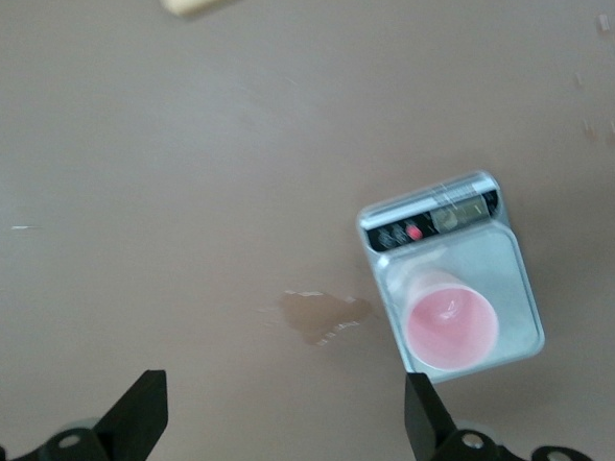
Input: Distance of point column 27, row 458 from the lens, in centimeters? Round it. Spell it out.
Output: eleven centimetres
Input: What's the z-distance of point column 230, row 184 from the camera, in centimeters? Round it. Spell it out.
Output: forty-five centimetres
Input: Point column 95, row 405: more than 30 centimetres from the lens or not? (yes/no)
Output: yes
Input: Check: point column 512, row 64 nearer than 90 centimetres to camera? (yes/no)
Output: yes
Input: So how far away from us is point column 561, row 139 in this picture, in centimeters? Round it. Spell it out.
Output: forty-one centimetres
